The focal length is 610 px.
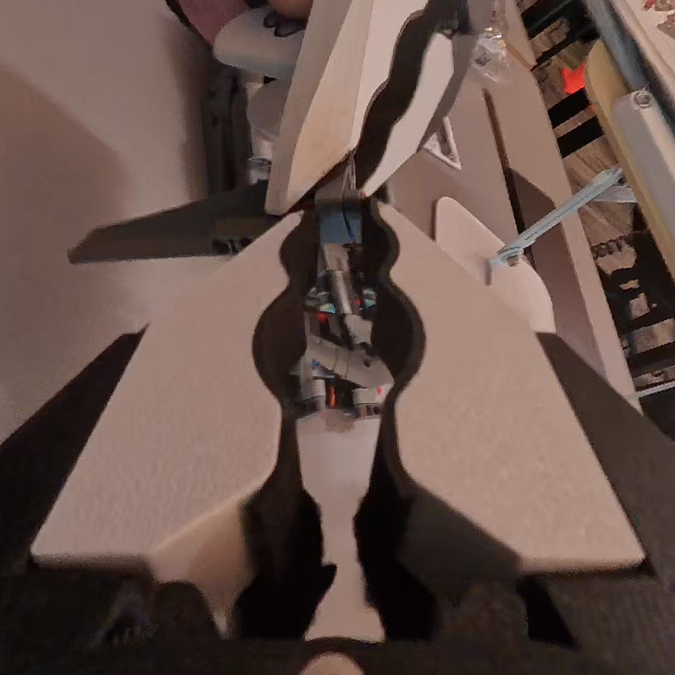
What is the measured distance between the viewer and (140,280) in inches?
11.23

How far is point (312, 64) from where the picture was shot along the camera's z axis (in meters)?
0.148

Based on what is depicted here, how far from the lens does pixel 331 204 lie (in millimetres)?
149

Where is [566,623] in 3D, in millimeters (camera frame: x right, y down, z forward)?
(22, 26, 62)

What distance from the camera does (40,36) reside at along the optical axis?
0.951 ft

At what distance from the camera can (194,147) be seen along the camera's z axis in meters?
0.339

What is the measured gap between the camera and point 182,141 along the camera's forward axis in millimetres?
334

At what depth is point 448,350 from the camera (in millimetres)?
92

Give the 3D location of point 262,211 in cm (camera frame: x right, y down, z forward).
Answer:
(-1.9, -3.5, 15.9)

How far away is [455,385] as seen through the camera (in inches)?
3.38

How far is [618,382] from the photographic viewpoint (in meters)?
0.646

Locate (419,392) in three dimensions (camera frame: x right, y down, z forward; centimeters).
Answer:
(1.1, 0.6, 8.5)
